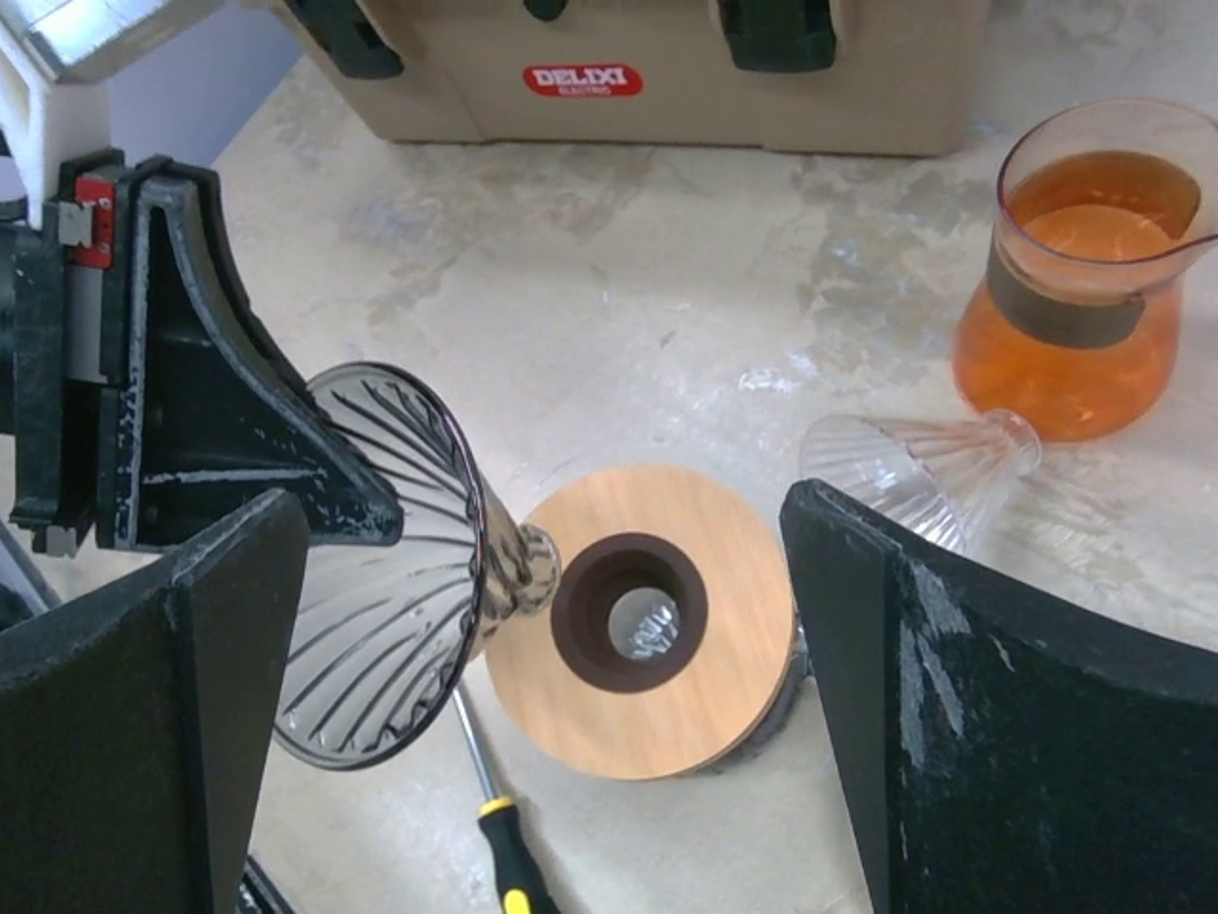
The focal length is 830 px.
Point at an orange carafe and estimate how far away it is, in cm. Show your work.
Location: (1131, 185)
Opposite edges: (1000, 201), (1179, 321)
Size in the image = √((1179 - 1000)² + (321 - 201)²) = 216 px
Real size ≈ 8.6 cm
Distance = focal length × real size / size in the image = 830 × 8.6 / 216 = 33.0 cm
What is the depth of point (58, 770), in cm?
7.3
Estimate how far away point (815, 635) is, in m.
0.127
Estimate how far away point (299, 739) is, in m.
0.227
